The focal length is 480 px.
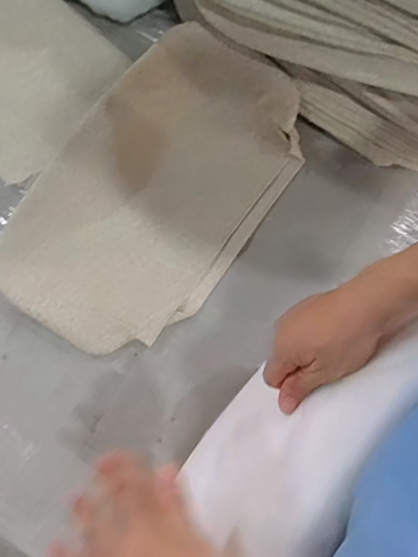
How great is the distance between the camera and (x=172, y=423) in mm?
575

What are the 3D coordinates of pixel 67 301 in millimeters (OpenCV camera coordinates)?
(-174, 28, 594)

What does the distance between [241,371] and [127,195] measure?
0.267 metres

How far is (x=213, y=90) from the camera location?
652 mm

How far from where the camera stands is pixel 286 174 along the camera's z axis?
664mm

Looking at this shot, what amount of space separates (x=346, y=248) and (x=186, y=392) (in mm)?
280

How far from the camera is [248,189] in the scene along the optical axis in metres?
0.656

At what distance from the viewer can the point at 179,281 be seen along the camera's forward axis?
24.53 inches

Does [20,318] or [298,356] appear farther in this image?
[20,318]

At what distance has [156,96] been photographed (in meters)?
0.639

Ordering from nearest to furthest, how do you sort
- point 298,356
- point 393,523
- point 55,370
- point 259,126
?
point 393,523
point 298,356
point 55,370
point 259,126

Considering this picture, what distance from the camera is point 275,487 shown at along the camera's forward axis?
396 mm

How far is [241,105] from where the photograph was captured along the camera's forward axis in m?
0.649

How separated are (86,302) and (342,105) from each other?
41.2cm

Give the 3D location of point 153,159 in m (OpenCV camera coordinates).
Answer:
(-0.073, -0.156, 0.634)

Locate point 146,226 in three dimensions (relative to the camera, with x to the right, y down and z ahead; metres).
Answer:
(-0.081, -0.068, 0.634)

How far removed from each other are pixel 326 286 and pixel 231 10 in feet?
1.126

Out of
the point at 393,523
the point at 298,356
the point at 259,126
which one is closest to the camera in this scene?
the point at 393,523

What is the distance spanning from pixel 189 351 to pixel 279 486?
0.232m

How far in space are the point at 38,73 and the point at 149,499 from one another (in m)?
0.543

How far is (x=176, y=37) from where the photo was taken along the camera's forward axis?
65.8cm

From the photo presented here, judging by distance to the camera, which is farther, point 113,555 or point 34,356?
point 34,356

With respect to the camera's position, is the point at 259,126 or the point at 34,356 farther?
the point at 259,126
